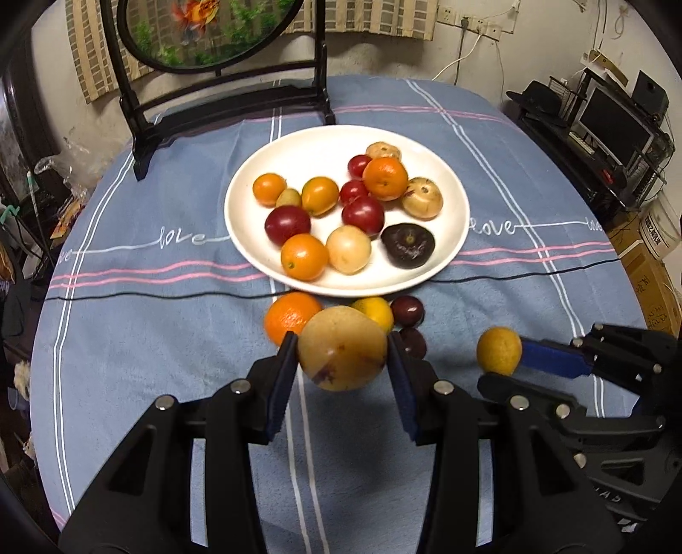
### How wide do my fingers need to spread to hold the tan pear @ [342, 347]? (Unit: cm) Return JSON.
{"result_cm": 3.9}

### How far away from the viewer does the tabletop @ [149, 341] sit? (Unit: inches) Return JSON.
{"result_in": 7.5}

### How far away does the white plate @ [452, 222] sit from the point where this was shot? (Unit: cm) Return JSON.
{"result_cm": 24.9}

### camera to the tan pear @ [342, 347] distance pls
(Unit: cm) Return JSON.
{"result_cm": 10.2}

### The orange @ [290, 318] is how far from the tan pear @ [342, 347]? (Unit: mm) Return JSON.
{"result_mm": 82}

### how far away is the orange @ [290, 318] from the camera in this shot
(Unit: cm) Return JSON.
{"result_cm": 17.6}

